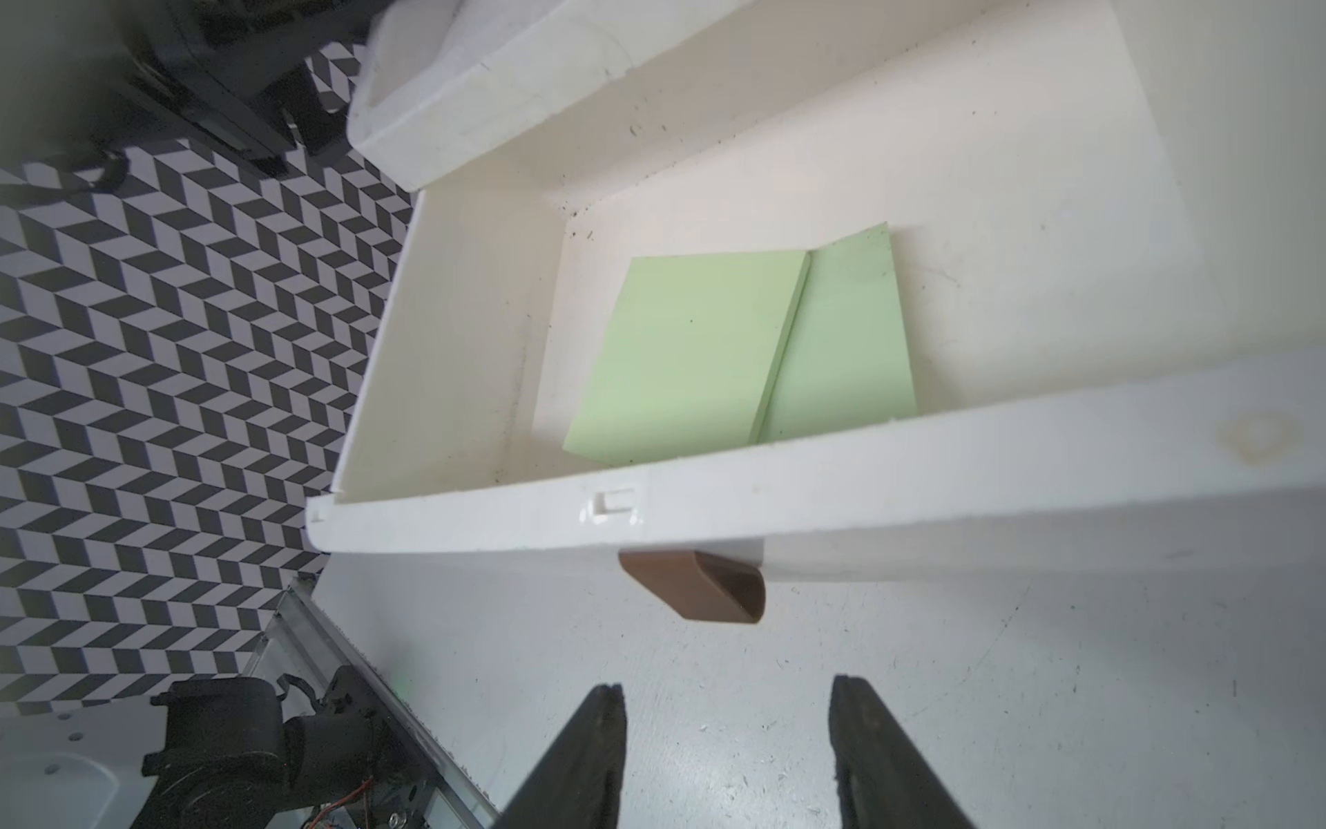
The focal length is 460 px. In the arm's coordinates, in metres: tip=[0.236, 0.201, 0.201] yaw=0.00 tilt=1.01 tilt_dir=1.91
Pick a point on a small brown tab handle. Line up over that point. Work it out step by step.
Small brown tab handle: at (711, 582)
Where the gripper would land: (860, 685)
Offset right in the picture ≈ 0.004 m
Offset up in the picture ≈ 0.020 m
Picture right, in the arm's axes = (cos(yaw), sin(yaw)) = (cos(0.00), sin(0.00)) = (1.000, 0.000)
Picture up, in the arm's axes = (-sin(yaw), cos(yaw)) = (0.000, 1.000)
Move = offset right × picture right + offset up × picture up = 0.004 × (1.000, 0.000) + 0.020 × (0.000, 1.000) = (0.004, 0.020) m
Target = tip + move = (0.236, 0.201) + (0.004, 0.020) = (0.240, 0.221) m
Distance to move = √(0.004² + 0.020²) = 0.02040 m
Lined up before moving (within 0.02 m)? 0.02040 ≥ 0.02, so no
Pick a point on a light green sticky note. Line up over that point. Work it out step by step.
Light green sticky note: at (679, 387)
Where the gripper would land: (860, 685)
Offset right in the picture ≈ -0.014 m
Offset up in the picture ≈ 0.079 m
Picture right, in the arm's axes = (cos(yaw), sin(yaw)) = (cos(0.00), sin(0.00)) = (1.000, 0.000)
Picture up, in the arm's axes = (-sin(yaw), cos(yaw)) = (0.000, 1.000)
Move = offset right × picture right + offset up × picture up = -0.014 × (1.000, 0.000) + 0.079 × (0.000, 1.000) = (-0.014, 0.079) m
Target = tip + move = (0.236, 0.201) + (-0.014, 0.079) = (0.222, 0.280) m
Distance to move = √((-0.014)² + 0.079²) = 0.080 m
Lined up before moving (within 0.02 m)? 0.080 ≥ 0.02, so no
